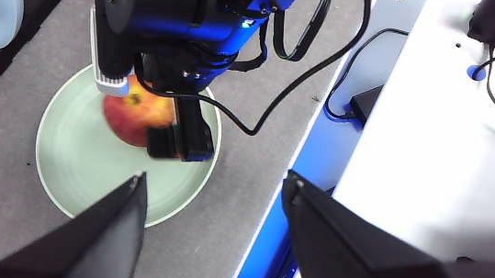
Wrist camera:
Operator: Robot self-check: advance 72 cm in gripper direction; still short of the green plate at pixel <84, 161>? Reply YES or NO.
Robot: NO
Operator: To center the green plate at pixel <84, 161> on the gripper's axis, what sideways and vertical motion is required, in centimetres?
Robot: 14.6 to the left and 15.3 down
